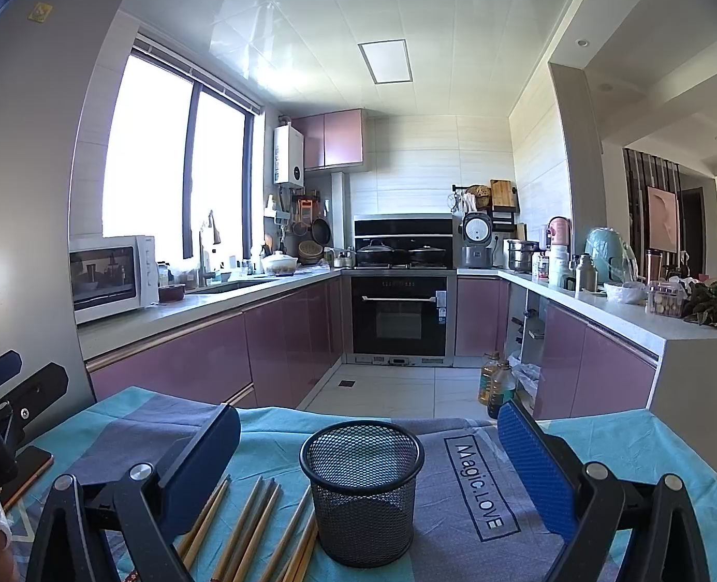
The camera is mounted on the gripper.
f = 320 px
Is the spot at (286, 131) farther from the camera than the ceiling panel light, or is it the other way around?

The spot at (286, 131) sits farther back.

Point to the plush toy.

I can't answer that: there isn't a plush toy in the photo.

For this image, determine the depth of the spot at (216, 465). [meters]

The depth is 0.08 meters.

